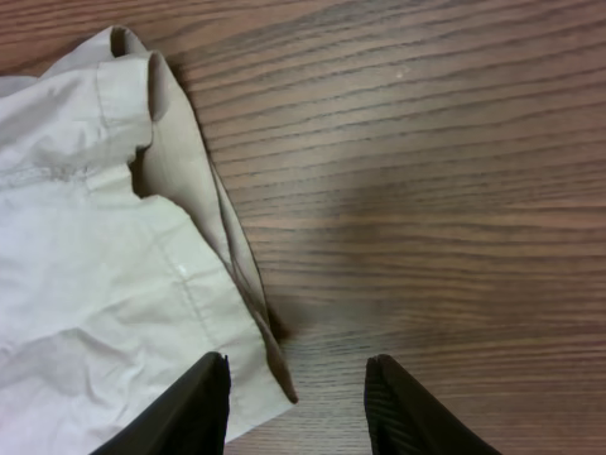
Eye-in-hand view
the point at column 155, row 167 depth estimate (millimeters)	253
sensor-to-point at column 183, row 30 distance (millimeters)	239
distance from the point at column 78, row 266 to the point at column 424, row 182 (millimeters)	227
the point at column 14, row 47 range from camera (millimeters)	253
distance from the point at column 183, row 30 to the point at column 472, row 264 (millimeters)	219
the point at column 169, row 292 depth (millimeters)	263
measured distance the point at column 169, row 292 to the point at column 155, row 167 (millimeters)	80
